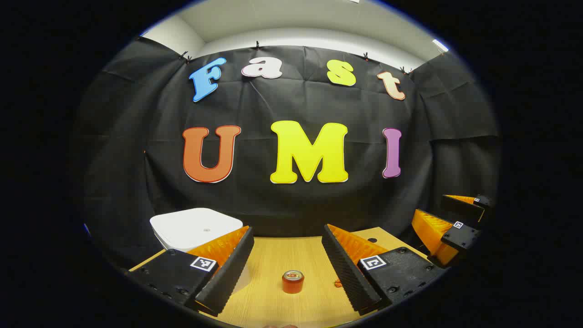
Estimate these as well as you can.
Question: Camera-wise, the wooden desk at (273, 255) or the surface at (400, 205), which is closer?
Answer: wooden desk at (273, 255)

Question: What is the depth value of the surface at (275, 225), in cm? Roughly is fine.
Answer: 64

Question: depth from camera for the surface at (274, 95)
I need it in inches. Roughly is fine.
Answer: 25

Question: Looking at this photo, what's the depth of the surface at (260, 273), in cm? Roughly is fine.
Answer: 40

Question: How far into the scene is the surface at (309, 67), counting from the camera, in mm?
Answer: 641

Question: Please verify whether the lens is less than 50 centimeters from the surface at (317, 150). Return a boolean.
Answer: false

